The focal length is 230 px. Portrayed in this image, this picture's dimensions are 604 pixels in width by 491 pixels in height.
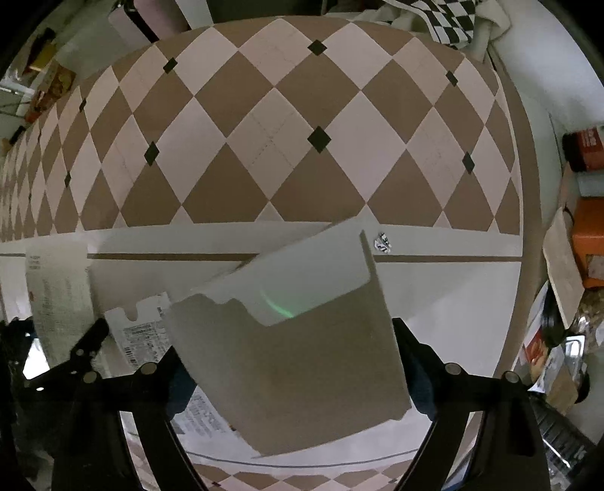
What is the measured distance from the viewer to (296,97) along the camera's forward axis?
177 millimetres

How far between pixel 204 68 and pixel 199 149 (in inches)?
3.81

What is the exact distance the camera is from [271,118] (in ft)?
0.586

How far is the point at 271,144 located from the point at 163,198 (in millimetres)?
108

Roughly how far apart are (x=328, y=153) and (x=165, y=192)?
149 millimetres

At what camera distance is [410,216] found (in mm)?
195

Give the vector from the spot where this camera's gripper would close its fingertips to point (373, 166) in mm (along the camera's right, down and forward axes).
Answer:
(62, -115, 60)

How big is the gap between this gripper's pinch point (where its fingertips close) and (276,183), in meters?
0.114

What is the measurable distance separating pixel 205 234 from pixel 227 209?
0.028 metres

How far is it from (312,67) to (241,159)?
11.8 centimetres

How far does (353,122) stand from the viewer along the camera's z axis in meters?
0.183

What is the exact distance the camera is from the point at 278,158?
18.4 centimetres

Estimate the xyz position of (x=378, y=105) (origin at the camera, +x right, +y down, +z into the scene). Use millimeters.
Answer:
(73, -143, 182)

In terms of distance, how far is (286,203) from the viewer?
0.619 feet

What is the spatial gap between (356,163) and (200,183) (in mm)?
135

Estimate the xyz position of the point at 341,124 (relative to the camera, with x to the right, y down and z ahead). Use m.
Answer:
(0.035, -0.116, 0.183)

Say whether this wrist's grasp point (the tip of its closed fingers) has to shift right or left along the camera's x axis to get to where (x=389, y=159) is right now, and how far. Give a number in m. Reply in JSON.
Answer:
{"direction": "right", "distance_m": 0.078}

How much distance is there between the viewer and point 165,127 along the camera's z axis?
17.2 cm

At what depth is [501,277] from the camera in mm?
193

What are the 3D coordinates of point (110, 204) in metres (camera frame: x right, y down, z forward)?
(-0.196, -0.052, 0.178)

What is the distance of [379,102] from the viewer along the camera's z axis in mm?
181
